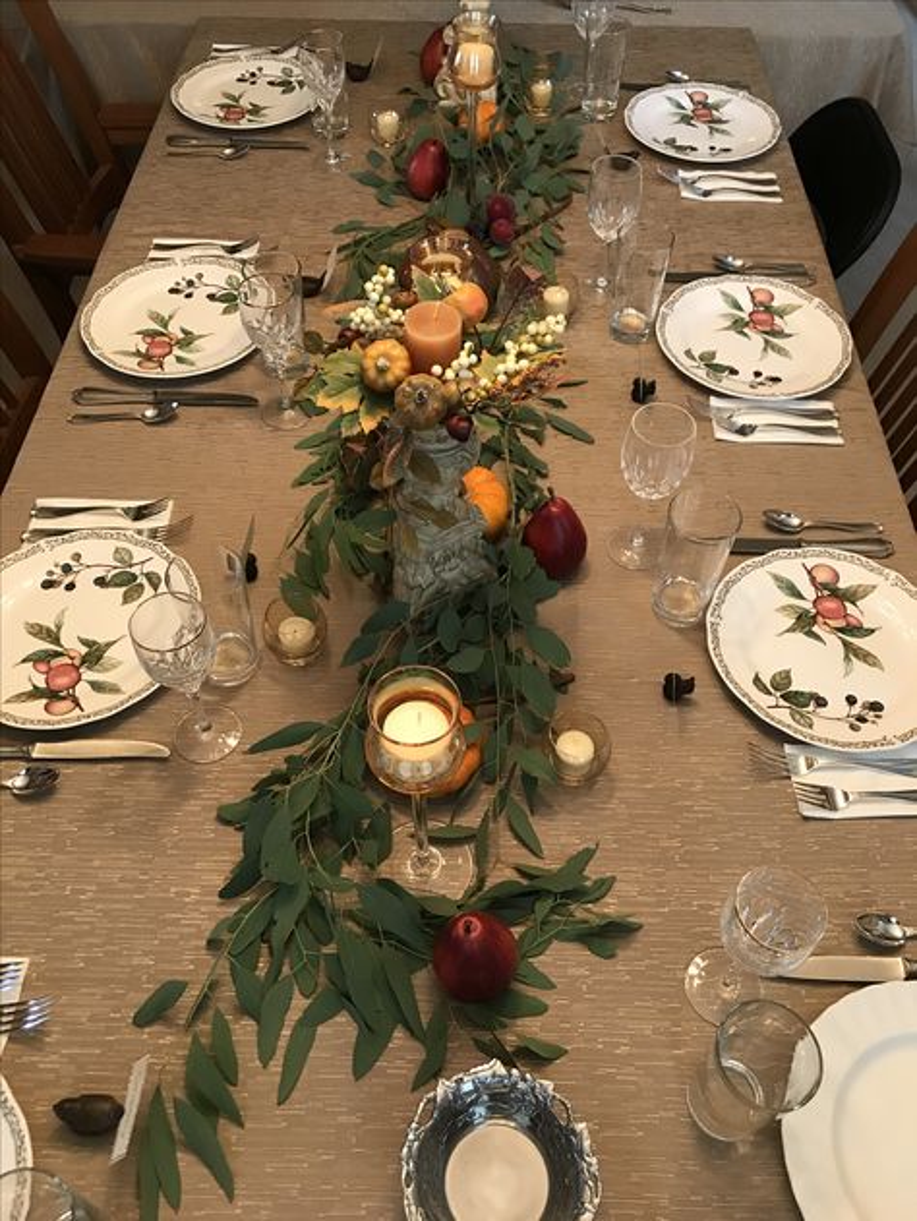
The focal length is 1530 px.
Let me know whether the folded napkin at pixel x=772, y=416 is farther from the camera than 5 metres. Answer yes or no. No
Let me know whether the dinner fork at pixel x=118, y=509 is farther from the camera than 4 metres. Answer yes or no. No
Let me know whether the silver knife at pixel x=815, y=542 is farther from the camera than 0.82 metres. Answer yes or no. Yes
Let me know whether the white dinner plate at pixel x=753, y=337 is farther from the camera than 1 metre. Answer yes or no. Yes
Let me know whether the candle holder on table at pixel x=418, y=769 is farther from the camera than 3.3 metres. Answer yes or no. No
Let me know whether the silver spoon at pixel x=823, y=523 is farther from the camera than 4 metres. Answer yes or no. No
